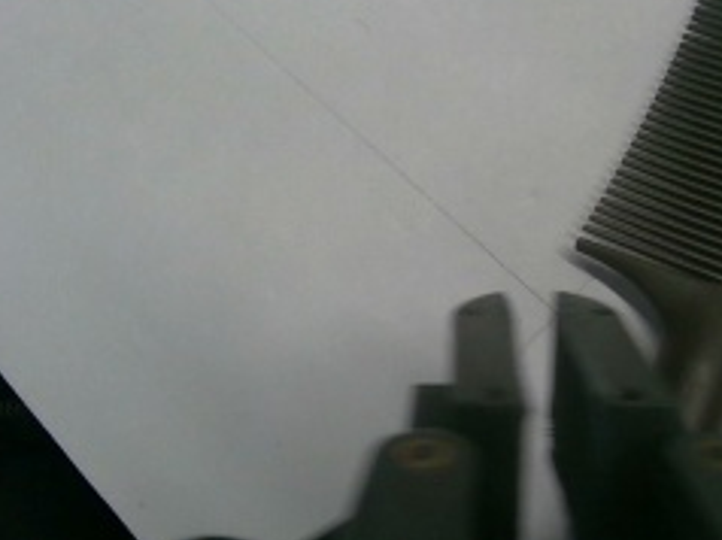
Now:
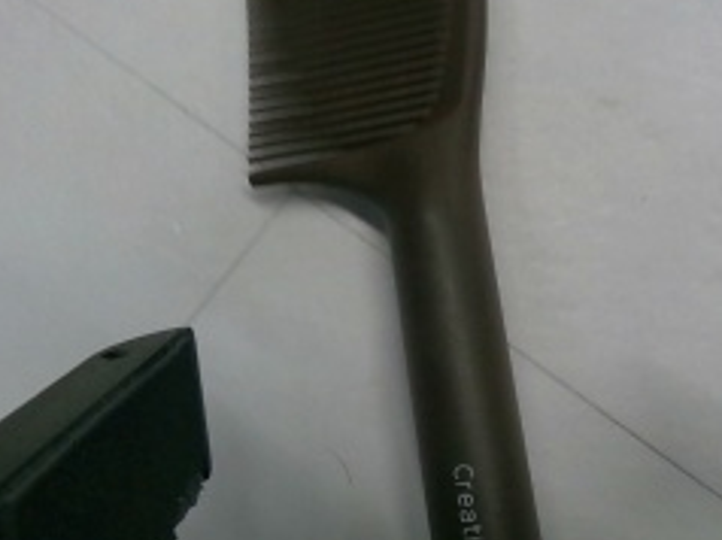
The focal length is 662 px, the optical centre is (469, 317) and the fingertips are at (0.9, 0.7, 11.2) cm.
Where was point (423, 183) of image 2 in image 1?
[709, 335]
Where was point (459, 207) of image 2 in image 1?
out of view
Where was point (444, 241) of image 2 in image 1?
[702, 390]
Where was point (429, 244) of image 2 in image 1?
[689, 388]
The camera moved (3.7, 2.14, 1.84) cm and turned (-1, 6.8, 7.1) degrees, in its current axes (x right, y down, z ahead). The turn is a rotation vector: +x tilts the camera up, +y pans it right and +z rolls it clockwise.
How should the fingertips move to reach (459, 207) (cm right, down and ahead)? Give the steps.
Match in image 1: out of view, so can't triangulate
Depth by eye: about 12.3 cm
Right of the camera = (x - centre x) * depth / focal length = (459 - 469) * 12.3 / 662 = -0.2 cm
Down from the camera = (y - centre y) * depth / focal length = (207 - 317) * 12.3 / 662 = -2.0 cm
From the fingertips = (right, down, depth) - fingertips = (-0.2, -2.0, 12.3) - (0.9, 0.7, 11.2) = (-1.1, -2.7, 1.1) cm
Between the fingers? no
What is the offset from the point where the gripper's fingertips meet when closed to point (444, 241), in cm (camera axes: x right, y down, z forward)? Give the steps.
Match in image 1: (702, 390)
Lens distortion: small
Corrected for the turn = (702, 390) rotated by (1, -6.8, -7.1) degrees = (623, 353)
Parallax in x = 623 - 444 = 179 px
Pixels from centre = 623 - 469 = 154 px
Depth = (focal length * move right - pixels from centre * move ahead) / parallax = (662 * 3.7 - 154 * 1.84) / 179 = (2449.4 - 283.36) / 179 = 2166.04 / 179 = 12.1 cm
Right of the camera = (x - centre x) * depth / focal length = (444 - 469) * 12.1 / 662 = -0.5 cm
Down from the camera = (y - centre y) * depth / focal length = (241 - 317) * 12.1 / 662 = -1.4 cm
From the fingertips = (right, down, depth) - fingertips = (-0.5, -1.4, 12.1) - (0.9, 0.7, 11.2) = (-1.4, -2.1, 0.9) cm
Between the fingers? maybe
